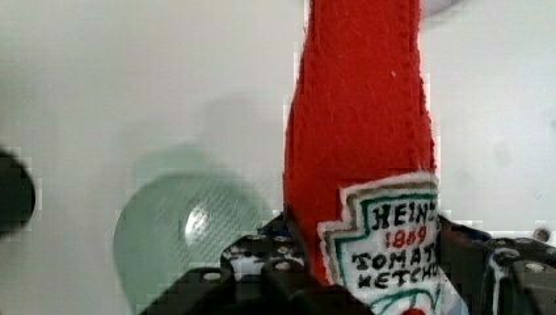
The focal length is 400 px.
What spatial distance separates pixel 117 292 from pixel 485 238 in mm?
371

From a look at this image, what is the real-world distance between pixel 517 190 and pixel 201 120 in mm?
348

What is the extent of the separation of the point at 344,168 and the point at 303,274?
0.138 feet

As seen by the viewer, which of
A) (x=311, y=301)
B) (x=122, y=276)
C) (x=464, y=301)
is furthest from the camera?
(x=122, y=276)

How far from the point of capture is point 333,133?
135mm

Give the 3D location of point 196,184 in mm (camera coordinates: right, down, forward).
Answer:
(-90, 31, 417)

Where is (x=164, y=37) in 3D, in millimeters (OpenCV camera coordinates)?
(-128, -125, 435)

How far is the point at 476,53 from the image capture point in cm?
45.8

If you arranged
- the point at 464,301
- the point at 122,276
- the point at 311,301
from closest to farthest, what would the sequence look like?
the point at 311,301
the point at 464,301
the point at 122,276

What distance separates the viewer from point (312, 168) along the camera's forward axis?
0.138 m

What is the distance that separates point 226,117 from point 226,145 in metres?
0.030

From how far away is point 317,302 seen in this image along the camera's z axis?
0.276 feet

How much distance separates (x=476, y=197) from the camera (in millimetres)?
436

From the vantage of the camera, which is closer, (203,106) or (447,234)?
(447,234)

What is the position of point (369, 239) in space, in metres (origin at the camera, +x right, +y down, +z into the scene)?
(0.029, 0.029, 0.136)

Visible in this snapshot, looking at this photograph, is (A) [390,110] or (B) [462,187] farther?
(B) [462,187]

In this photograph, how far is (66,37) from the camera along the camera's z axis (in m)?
0.425

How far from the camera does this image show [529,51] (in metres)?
0.461

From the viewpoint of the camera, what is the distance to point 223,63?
1.432ft

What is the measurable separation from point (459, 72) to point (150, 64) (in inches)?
13.34

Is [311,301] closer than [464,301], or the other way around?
[311,301]

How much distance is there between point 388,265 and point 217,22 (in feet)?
1.209

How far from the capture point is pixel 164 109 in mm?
426
